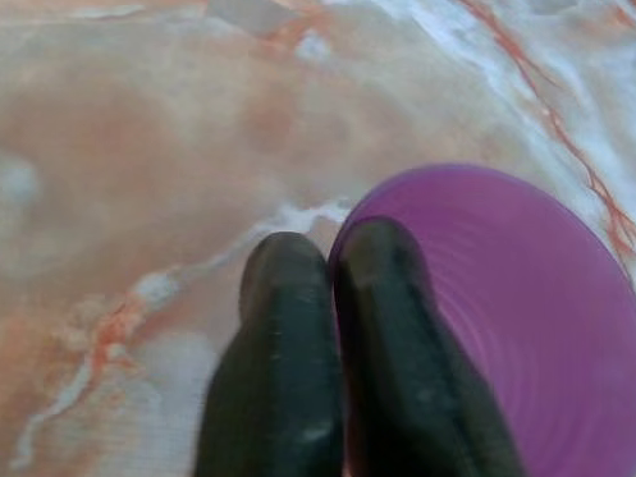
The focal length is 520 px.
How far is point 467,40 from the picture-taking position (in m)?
0.287

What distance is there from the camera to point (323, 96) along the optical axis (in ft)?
0.768

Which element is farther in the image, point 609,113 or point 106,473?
point 609,113

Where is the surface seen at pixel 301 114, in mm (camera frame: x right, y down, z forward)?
(-8, -54, 225)

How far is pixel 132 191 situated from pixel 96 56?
66 mm

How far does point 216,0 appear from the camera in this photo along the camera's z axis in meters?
0.241

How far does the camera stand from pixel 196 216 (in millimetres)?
187

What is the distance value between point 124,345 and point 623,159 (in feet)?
0.869

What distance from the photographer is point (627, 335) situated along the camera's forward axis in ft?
0.391

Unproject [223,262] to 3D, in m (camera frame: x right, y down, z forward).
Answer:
(-0.034, 0.009, 0.182)

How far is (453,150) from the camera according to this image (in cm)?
24.4

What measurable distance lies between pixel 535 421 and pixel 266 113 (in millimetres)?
154

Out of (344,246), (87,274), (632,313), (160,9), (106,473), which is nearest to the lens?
(344,246)

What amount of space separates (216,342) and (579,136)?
0.221 metres

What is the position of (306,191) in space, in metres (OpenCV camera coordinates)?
(-0.005, -0.019, 0.208)

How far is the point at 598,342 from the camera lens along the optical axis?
0.123 meters

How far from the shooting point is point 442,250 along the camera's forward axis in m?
0.132

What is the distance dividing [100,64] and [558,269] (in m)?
0.183

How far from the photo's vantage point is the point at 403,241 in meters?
0.095

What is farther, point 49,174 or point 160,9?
point 160,9

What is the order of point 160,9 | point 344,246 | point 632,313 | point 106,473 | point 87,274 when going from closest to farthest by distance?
point 344,246 → point 632,313 → point 106,473 → point 87,274 → point 160,9

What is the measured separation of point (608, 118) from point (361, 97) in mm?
151

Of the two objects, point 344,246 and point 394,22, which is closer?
point 344,246
